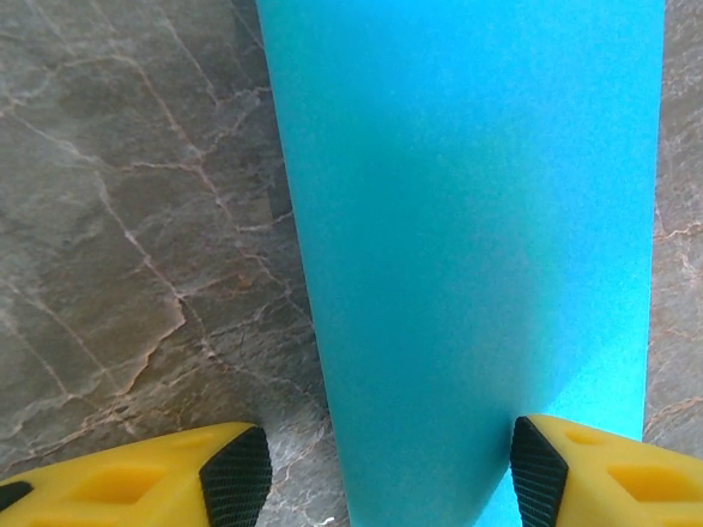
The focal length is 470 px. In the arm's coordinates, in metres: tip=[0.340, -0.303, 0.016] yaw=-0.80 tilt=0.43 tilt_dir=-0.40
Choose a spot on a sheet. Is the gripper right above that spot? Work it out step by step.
Sheet: pixel (479, 212)
Going straight down, the gripper lands at: (378, 428)
Error right in the picture ≈ 0.022 m
Error up in the picture ≈ 0.043 m
Picture right, in the arm's axes = (cos(yaw), sin(yaw)) = (cos(-0.80), sin(-0.80)) = (0.697, -0.717)
Picture up, in the arm's axes = (-sin(yaw), cos(yaw)) = (0.717, 0.697)
Move = error right · picture right + error up · picture up = 0.022 · (0.697, -0.717) + 0.043 · (0.717, 0.697) = (0.046, 0.014) m
New position = tip + move = (0.340, -0.303) + (0.046, 0.014) = (0.386, -0.289) m
Length of the move = √(0.046² + 0.014²) = 0.048 m
Lined up (within 0.02 m)? 0.048 ≥ 0.02, so no
